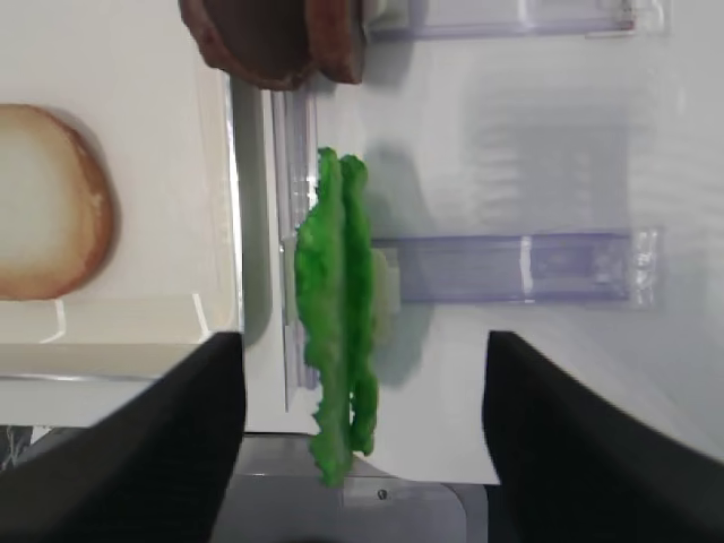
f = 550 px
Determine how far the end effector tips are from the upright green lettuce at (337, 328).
Around 4.0 centimeters, I'd say.

